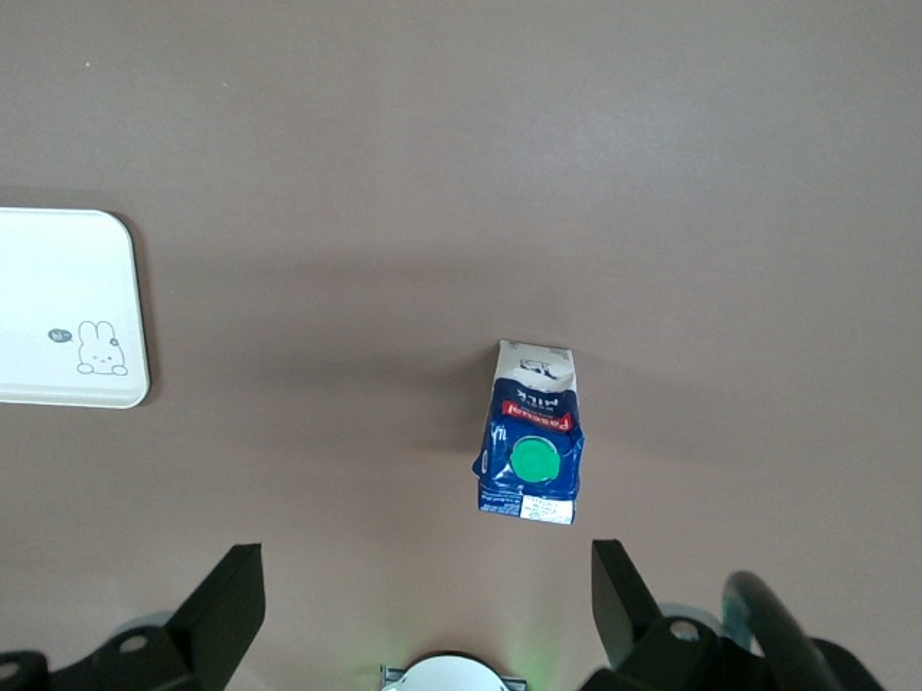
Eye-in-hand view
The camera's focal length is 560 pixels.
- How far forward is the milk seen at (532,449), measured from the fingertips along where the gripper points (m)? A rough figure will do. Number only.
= 0.23
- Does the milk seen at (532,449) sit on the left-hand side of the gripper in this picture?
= Nope.
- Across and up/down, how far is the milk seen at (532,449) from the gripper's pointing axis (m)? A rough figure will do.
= right 0.06, then down 0.04
